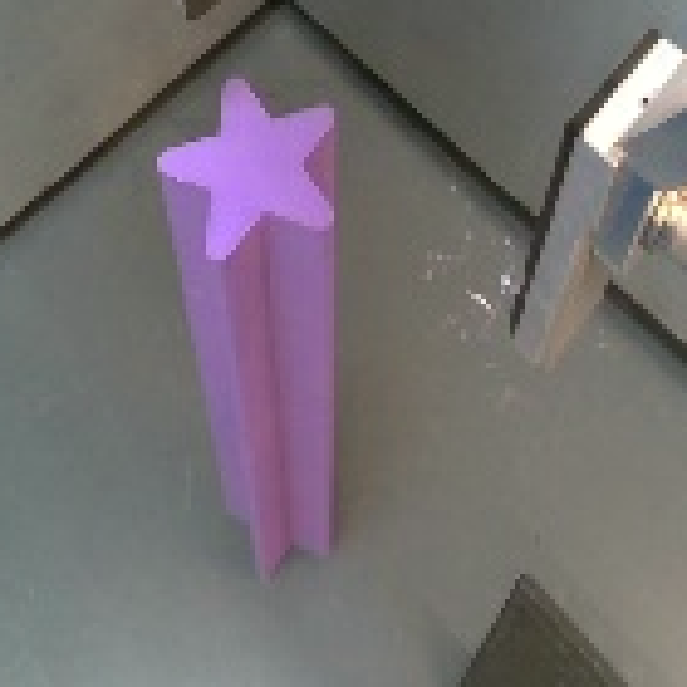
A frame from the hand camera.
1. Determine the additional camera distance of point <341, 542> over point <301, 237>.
Estimated 12.2 centimeters.
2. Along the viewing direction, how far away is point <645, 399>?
Depth: 32.7 centimeters.
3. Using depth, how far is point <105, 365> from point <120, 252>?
4.6 centimeters or so.
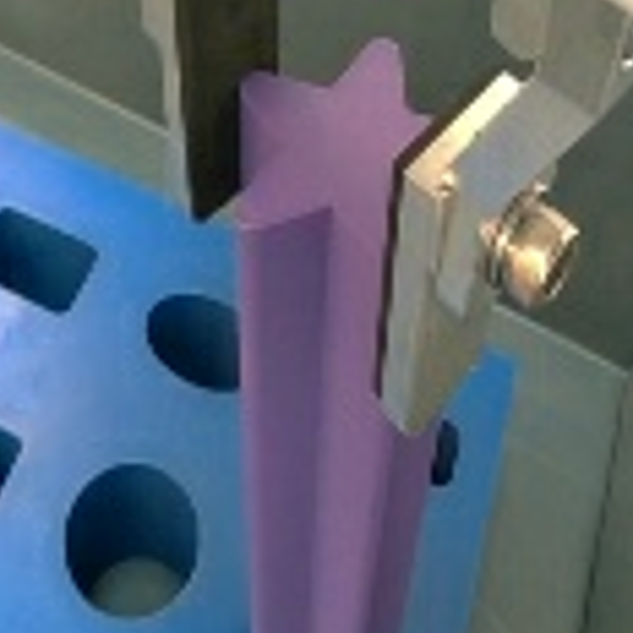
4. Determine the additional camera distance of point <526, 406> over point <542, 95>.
Estimated 27.6 centimeters.
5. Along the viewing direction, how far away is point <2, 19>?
Depth: 44.6 centimeters.
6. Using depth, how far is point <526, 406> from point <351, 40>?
14.5 centimeters or so.
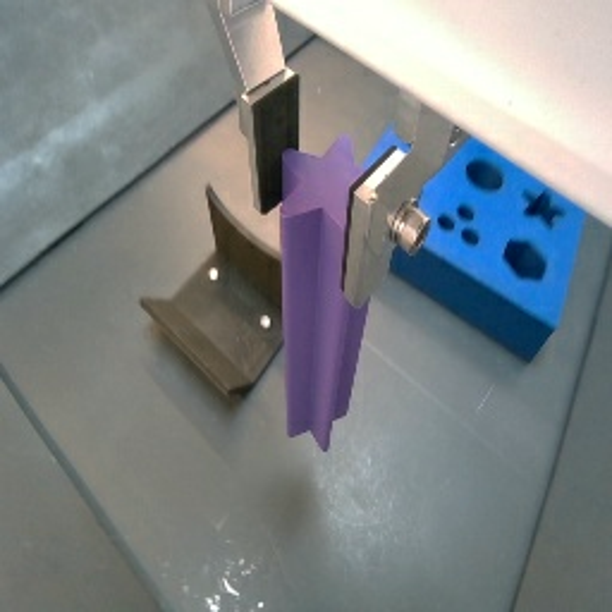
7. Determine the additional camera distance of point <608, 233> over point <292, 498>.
Estimated 14.1 centimeters.
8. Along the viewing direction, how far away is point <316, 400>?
Depth: 21.3 centimeters.
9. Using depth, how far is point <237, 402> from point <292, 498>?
8.5 centimeters or so.
